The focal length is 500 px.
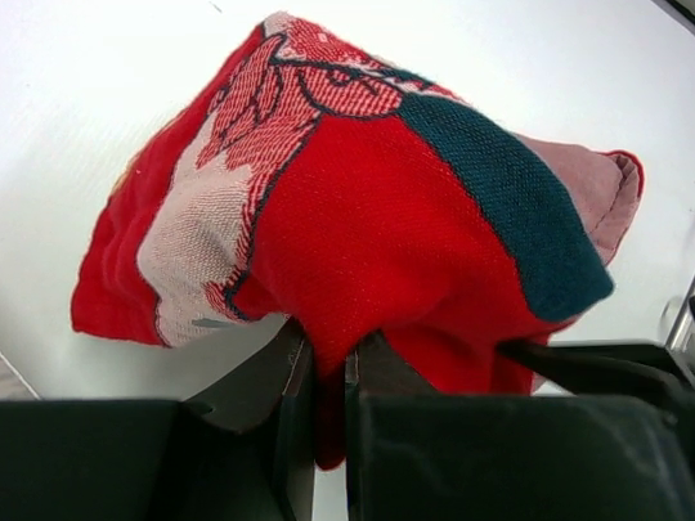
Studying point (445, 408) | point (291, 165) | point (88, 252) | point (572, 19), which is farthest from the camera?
point (572, 19)

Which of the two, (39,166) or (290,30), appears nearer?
(290,30)

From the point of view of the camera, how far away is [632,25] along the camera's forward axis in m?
0.479

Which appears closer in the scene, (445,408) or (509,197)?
(445,408)

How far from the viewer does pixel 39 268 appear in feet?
1.101

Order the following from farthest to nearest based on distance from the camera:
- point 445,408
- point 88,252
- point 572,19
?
point 572,19, point 88,252, point 445,408

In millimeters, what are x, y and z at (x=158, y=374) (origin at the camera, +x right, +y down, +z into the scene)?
(-130, 79, 348)

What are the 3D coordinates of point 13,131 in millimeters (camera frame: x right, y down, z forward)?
(-226, -87, 339)

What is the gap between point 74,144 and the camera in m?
0.347

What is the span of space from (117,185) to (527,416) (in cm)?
33.3

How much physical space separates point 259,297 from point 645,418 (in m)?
0.107

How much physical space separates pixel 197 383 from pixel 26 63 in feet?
0.823

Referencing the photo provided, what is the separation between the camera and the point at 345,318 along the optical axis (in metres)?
0.106

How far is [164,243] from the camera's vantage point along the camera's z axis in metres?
0.141

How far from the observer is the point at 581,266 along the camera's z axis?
5.44 inches

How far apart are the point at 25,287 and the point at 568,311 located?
0.335 metres

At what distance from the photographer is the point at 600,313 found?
0.438m

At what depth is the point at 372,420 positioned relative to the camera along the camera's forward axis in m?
0.034

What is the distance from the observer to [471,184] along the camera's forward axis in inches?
4.45

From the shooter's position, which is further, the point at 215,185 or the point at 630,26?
the point at 630,26

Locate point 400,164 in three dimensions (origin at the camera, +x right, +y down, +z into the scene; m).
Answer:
(0.012, -0.021, 0.110)

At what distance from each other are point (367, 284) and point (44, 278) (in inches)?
12.13
